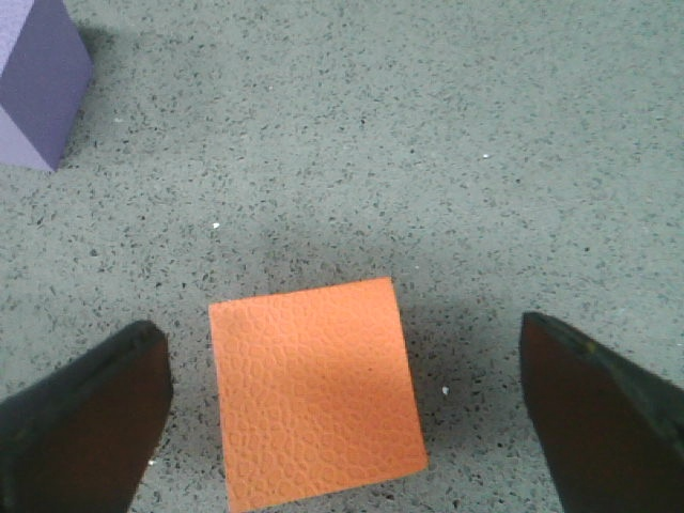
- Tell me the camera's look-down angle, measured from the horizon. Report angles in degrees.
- 70 degrees
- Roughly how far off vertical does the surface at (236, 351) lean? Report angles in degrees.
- 90 degrees
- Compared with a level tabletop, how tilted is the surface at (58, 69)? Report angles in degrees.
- 88 degrees
